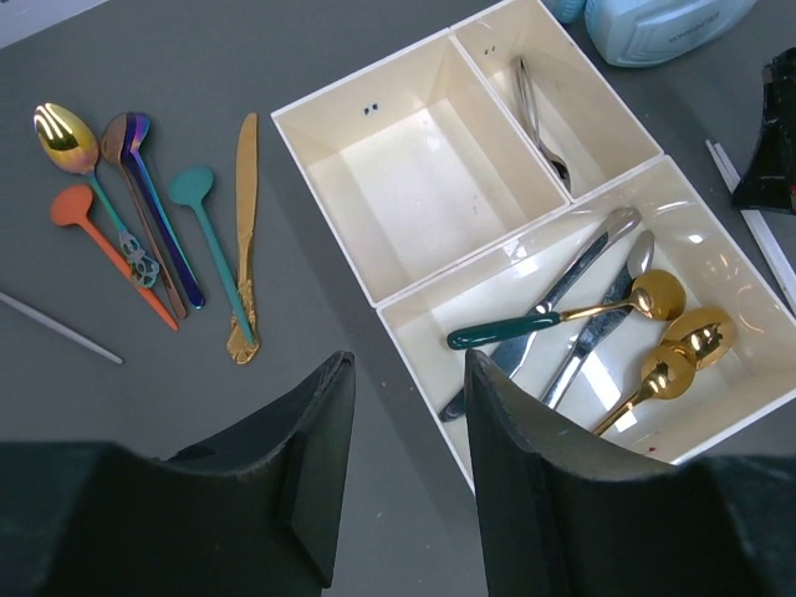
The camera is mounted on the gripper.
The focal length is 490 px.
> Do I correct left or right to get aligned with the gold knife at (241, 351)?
I'm going with left.
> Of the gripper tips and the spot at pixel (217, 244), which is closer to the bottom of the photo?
The gripper tips are nearer the bottom of the photo than the spot at pixel (217, 244).
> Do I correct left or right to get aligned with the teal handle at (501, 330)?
I'm going with right.
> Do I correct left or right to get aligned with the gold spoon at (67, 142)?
I'm going with left.
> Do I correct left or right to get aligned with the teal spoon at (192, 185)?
I'm going with left.
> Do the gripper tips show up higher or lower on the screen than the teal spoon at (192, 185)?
In the frame, the gripper tips appear lower than the teal spoon at (192, 185).
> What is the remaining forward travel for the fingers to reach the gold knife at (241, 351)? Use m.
0.132 metres ahead.
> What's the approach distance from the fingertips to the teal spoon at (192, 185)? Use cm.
About 25.8 centimetres along the axis.
